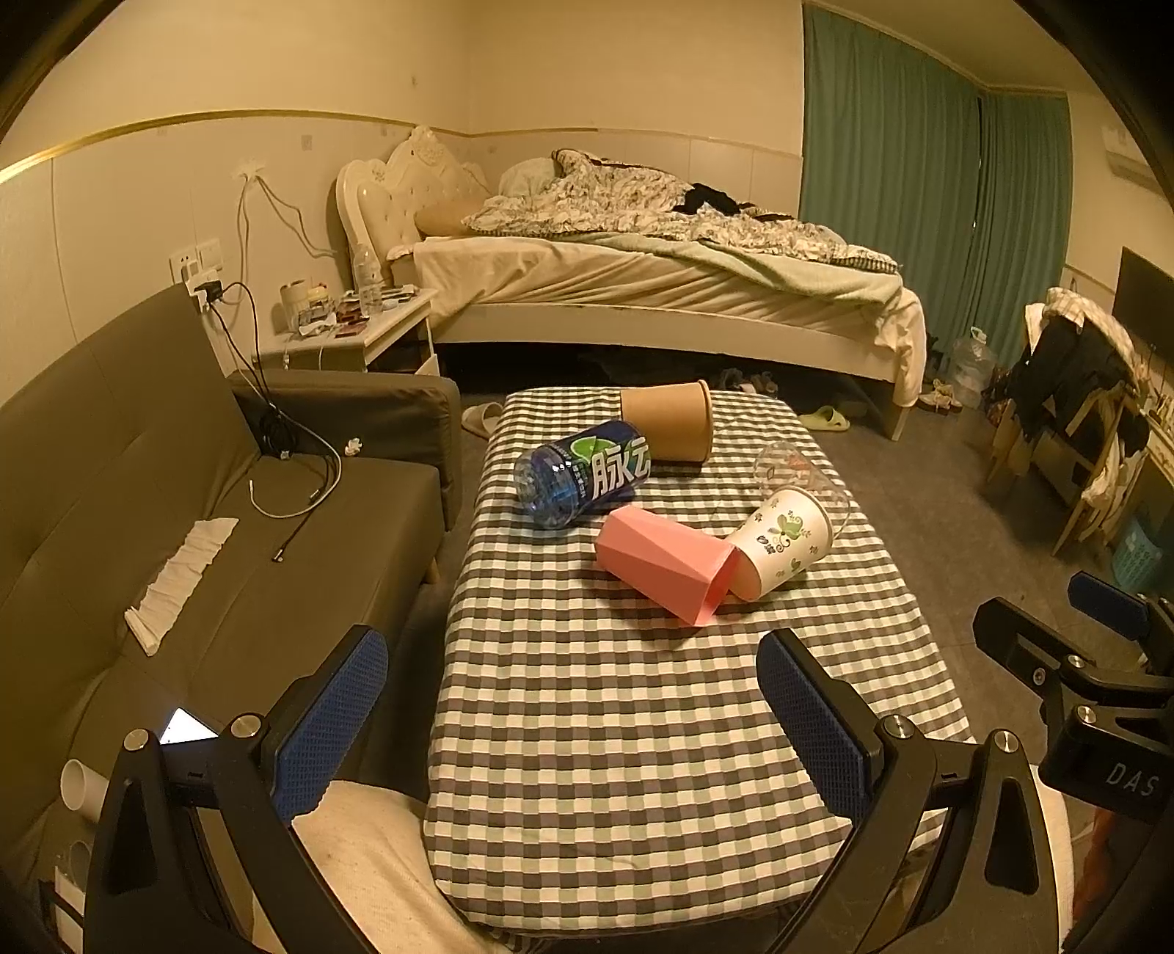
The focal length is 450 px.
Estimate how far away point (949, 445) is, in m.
1.508
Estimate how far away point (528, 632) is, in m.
0.312
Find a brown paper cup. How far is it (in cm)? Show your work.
Position in the image: (674, 415)
Edges: (626, 421), (712, 421)
Apparent size = 712 - 626 = 86 px
True size ≈ 8.3 cm
Depth = focal length × true size / apparent size = 450 × 8.3 / 86 = 43.4 cm
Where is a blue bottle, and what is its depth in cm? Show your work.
Position in the image: (596, 465)
Edges: (520, 500), (646, 444)
Apparent size = √((646 - 520)² + (500 - 444)²) = 138 px
True size ≈ 12.2 cm
Depth = focal length × true size / apparent size = 450 × 12.2 / 138 = 39.8 cm
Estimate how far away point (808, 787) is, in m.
0.213
